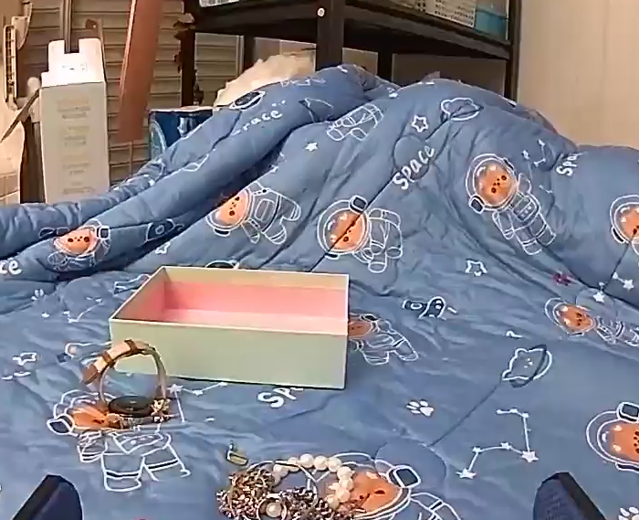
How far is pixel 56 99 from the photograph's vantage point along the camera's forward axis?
0.831 m

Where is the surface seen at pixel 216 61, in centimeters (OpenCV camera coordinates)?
(-40.0, -79.3, 211.2)

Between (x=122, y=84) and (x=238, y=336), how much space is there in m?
0.786

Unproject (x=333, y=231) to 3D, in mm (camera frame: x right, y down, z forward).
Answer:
(17, -35, 685)

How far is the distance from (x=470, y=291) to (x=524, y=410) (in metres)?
0.231

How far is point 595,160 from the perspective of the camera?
69.2 centimetres

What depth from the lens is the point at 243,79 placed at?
43.75 inches

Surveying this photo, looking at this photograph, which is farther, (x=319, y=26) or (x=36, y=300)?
(x=319, y=26)

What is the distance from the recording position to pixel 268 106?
811 mm

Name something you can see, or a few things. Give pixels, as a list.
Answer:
- pearl bracelet [295,489]

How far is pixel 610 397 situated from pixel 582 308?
0.205 m

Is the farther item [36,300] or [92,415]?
[36,300]

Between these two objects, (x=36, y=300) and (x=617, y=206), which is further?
(x=617, y=206)

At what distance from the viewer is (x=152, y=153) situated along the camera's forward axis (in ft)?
3.223

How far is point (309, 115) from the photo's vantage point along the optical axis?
805 mm

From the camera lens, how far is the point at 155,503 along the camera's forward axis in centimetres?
29.9

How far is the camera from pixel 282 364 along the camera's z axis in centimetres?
44.4

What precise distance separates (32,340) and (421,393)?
14.29 inches
